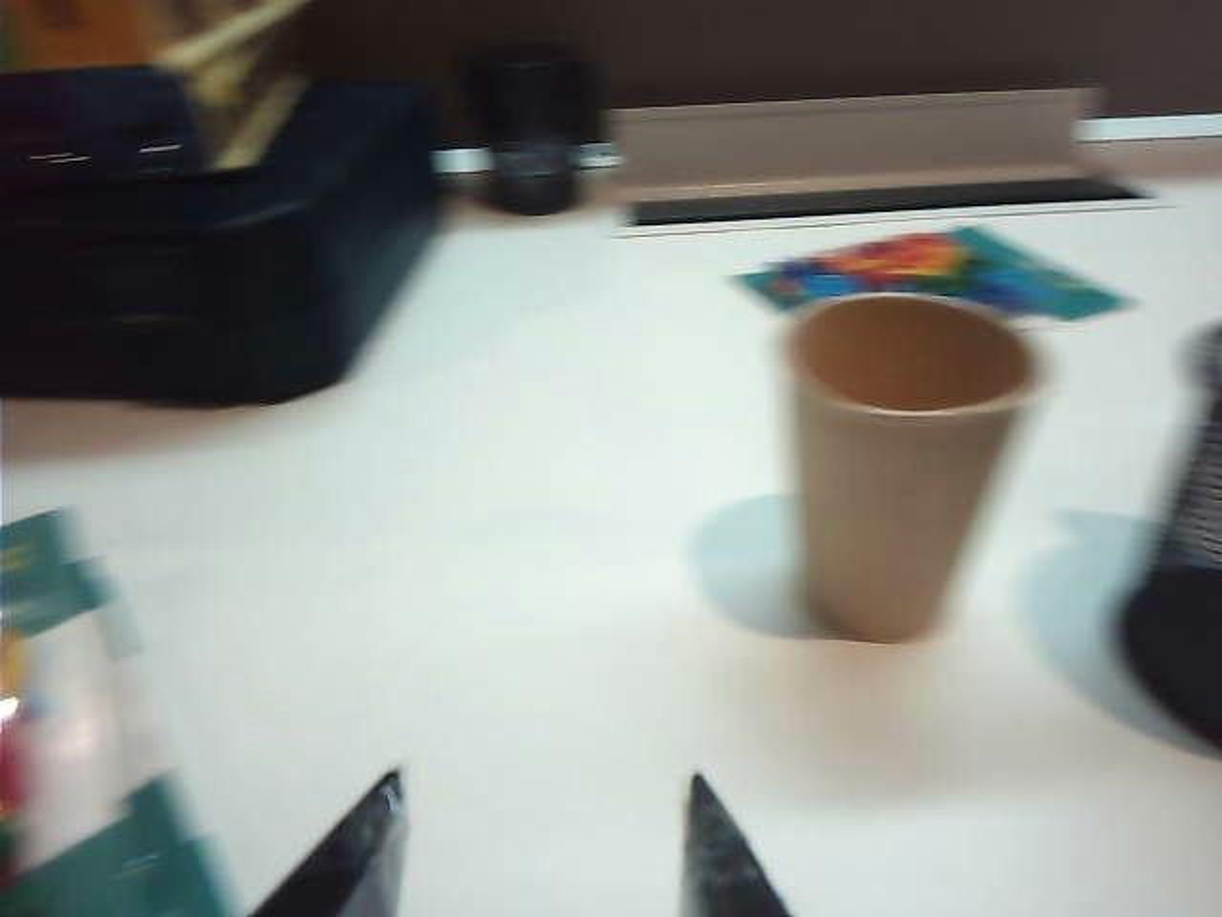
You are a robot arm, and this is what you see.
est. length of the paper cup (millimetres):
105
the paper cup at pixel [902, 459] distance from the pen container at pixel [1186, 572] (millimetres):
91
the paper cup camera depth (millimetres):
230
estimated width of the paper cup (millimetres):
55
